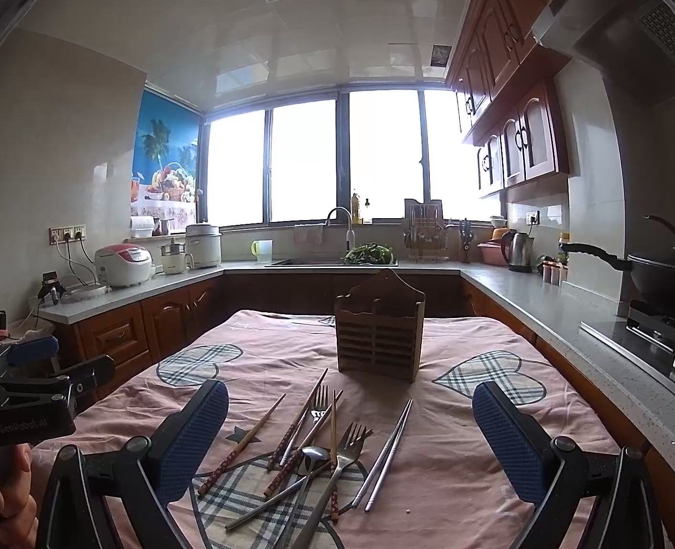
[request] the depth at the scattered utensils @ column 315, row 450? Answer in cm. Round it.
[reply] The camera is 30 centimetres from the scattered utensils @ column 315, row 450.
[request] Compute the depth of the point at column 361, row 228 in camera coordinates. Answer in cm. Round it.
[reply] It's about 212 centimetres away.
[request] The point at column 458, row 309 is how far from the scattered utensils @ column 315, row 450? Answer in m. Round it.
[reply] Roughly 1.36 metres.
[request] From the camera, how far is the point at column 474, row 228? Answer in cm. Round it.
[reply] It's roughly 191 centimetres from the lens.
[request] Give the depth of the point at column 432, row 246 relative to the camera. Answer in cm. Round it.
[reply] That's 188 centimetres.
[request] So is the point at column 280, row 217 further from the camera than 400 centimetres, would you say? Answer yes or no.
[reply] No
